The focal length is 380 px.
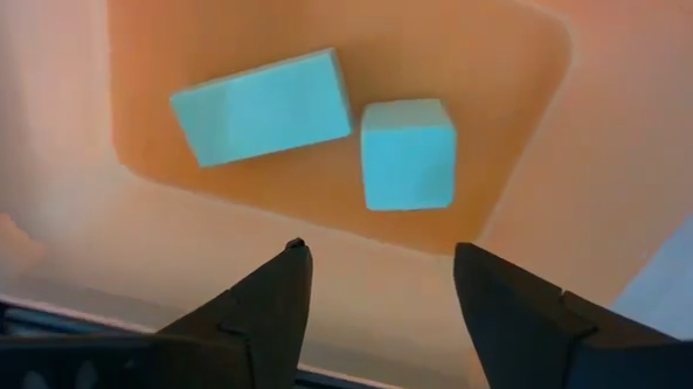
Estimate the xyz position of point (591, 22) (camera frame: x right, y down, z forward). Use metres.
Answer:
(0.083, -0.058, 0.125)

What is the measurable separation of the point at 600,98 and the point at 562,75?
1.8cm

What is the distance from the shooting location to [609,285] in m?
0.179

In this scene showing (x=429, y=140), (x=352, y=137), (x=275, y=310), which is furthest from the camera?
(x=352, y=137)

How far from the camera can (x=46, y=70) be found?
15.0 cm

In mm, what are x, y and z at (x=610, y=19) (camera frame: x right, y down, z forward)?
(89, -59, 124)

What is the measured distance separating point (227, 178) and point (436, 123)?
3.85 inches

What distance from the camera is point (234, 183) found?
0.549 ft

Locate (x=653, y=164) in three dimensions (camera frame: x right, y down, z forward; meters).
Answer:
(0.122, -0.012, 0.147)

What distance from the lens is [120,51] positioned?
5.65 inches

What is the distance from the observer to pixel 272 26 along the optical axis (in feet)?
0.439

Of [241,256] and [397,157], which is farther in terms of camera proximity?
[241,256]

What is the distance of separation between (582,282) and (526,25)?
0.124 meters

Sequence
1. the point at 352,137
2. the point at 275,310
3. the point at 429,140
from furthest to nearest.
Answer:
1. the point at 352,137
2. the point at 429,140
3. the point at 275,310

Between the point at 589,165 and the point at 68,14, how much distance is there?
0.683 feet

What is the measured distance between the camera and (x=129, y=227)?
178 mm

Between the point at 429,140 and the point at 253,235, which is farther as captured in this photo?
the point at 253,235

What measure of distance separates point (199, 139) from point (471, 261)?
0.328ft

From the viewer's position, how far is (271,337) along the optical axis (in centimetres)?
6.9

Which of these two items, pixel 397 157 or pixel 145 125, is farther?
pixel 145 125

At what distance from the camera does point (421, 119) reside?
11.3 centimetres

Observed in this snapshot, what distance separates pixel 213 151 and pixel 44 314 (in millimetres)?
150

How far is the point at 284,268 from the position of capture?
86 millimetres
